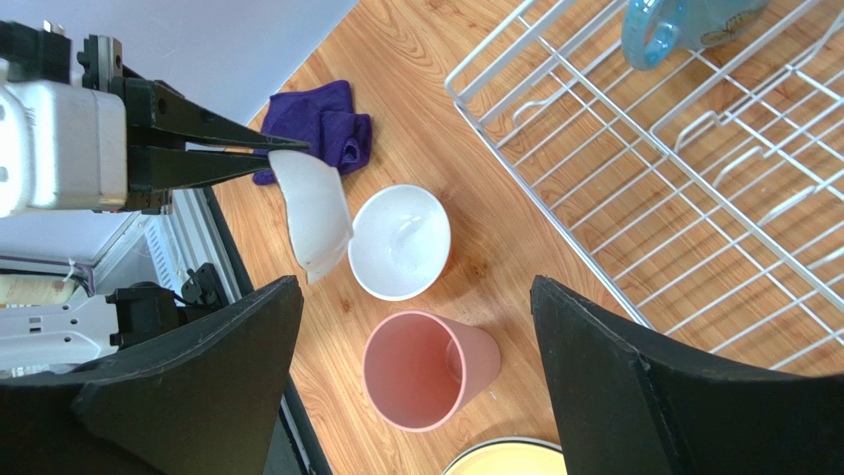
> Using a camera-centered coordinate system with x forward, y right, z down, where is the blue mug, in centimetres?
(31.1, 19.8, -15.7)
